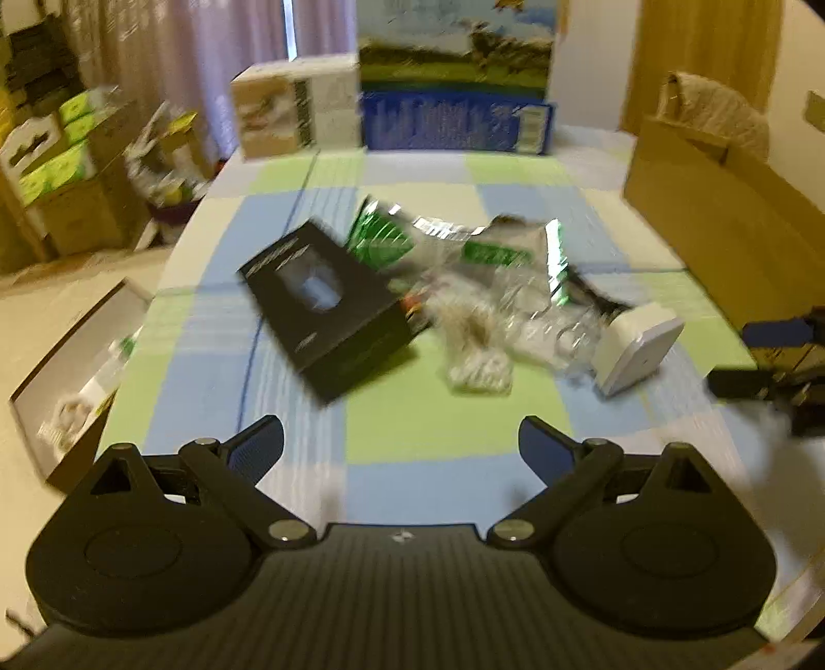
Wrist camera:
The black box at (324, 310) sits 23.8 cm from the camera.
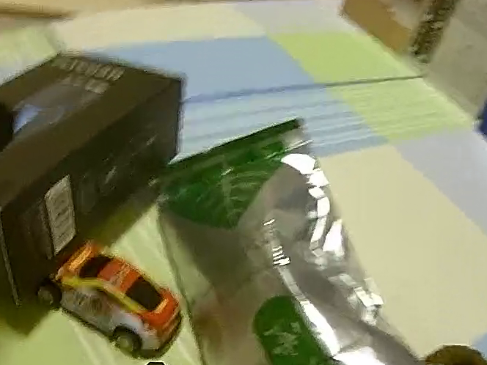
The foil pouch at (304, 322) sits 19.0 cm from the camera.
